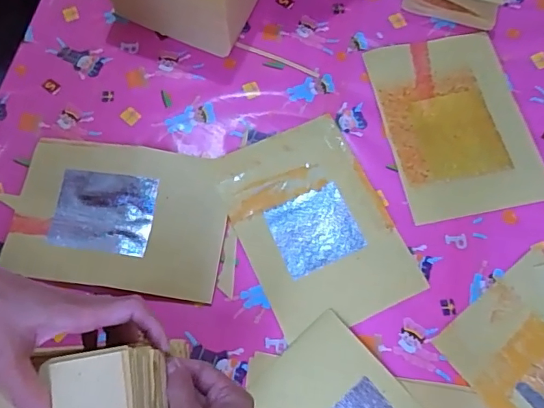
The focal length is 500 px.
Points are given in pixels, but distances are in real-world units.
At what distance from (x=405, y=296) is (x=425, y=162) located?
6.17 inches

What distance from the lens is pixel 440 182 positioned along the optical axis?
1.861 ft

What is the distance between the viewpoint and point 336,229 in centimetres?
54.7

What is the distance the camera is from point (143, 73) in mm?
603

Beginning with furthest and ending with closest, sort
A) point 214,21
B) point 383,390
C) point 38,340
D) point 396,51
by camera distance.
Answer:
1. point 396,51
2. point 214,21
3. point 383,390
4. point 38,340

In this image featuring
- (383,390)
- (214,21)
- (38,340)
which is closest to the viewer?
(38,340)

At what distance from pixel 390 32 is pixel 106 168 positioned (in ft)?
1.290

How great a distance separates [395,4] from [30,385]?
59.1cm

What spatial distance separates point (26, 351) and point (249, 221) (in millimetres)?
267

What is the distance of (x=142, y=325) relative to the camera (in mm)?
365

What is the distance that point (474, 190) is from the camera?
565 mm

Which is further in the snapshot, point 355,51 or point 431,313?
point 355,51

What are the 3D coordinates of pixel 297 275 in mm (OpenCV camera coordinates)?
(28, 77, 533)

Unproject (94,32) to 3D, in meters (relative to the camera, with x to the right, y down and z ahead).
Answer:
(-0.225, -0.217, 0.619)

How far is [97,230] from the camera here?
530 millimetres

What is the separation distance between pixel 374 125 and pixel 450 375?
0.931ft

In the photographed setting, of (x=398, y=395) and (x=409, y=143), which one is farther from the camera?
(x=409, y=143)

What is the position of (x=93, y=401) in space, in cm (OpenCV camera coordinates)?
(-11.9, 13.2, 33.2)

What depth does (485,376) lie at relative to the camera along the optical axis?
501 millimetres

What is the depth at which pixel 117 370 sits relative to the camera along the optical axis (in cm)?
33.1

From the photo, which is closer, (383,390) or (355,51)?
(383,390)

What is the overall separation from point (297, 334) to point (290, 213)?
5.08 inches

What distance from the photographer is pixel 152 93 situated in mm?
595
